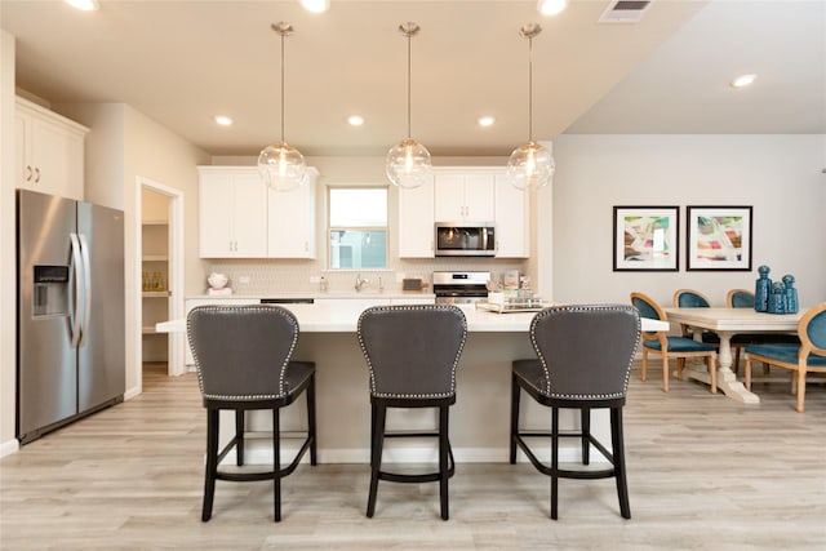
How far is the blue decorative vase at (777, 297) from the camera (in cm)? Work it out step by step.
Edges: (777, 281), (776, 314)
True span ≈ 29.5 cm
Span in the image = sqrt((777 - 776)^2 + (314 - 281)^2) = 33 px
Focal length ≈ 420 px
Depth = focal length * true span / span in the image = 420 * 29.5 / 33 = 375.5 cm
